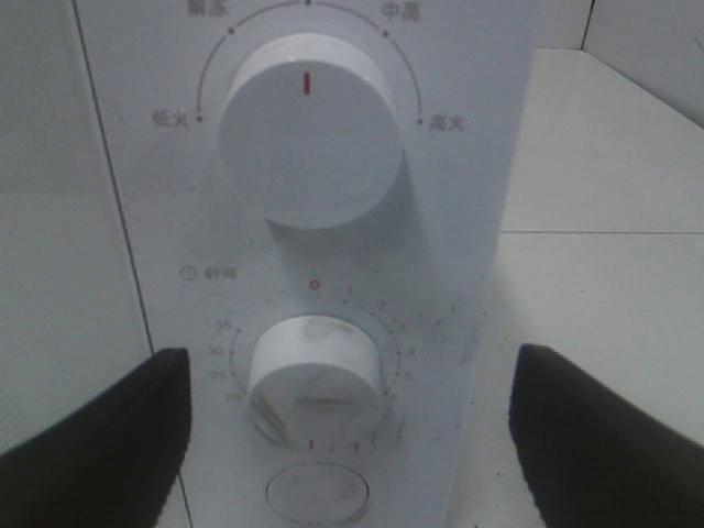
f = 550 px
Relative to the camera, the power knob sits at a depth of 107 mm.
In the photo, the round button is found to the left of the gripper.
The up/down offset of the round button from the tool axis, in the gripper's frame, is 81 mm down.
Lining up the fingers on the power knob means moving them 8 mm left and 54 mm up.
